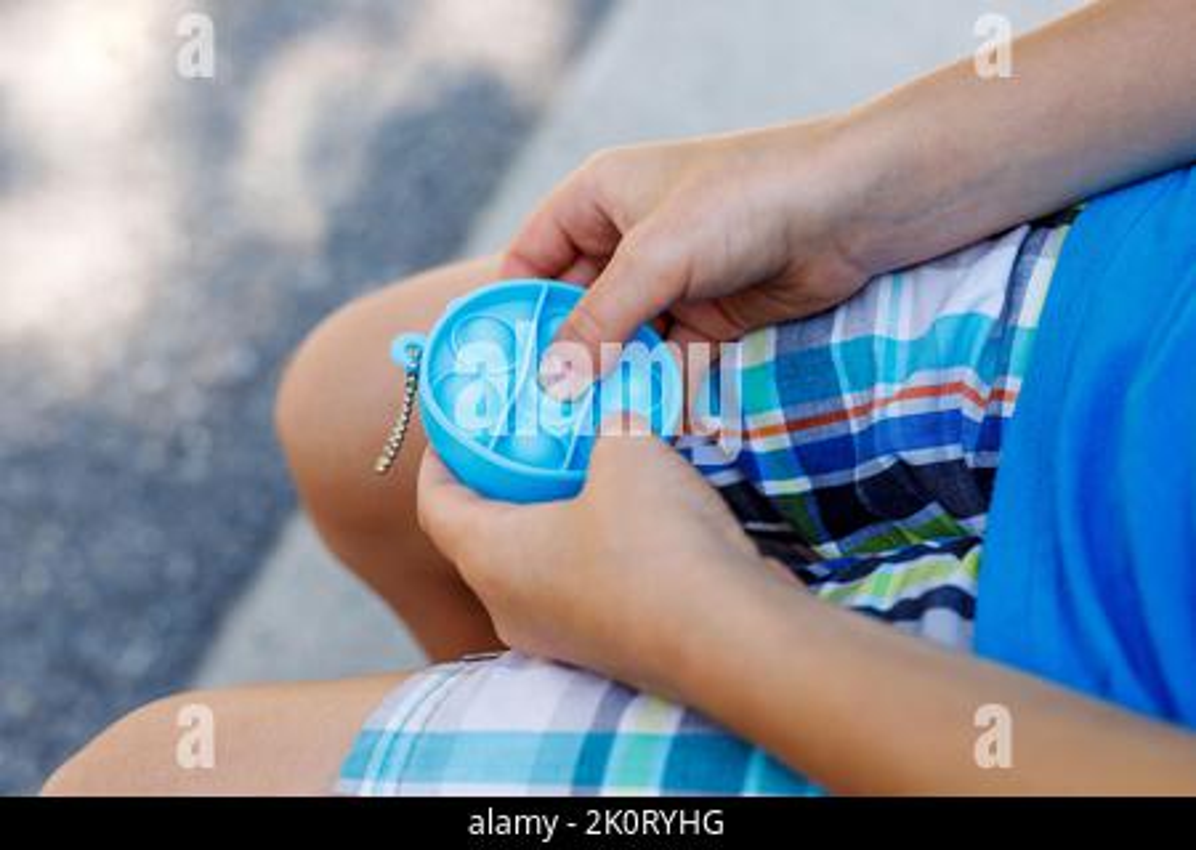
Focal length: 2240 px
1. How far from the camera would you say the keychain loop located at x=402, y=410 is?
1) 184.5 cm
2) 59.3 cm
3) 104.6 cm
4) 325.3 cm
2)
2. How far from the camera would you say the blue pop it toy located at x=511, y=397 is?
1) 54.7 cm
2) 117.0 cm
1)
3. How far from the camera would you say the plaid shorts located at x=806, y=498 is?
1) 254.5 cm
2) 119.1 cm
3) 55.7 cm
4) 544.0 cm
3)
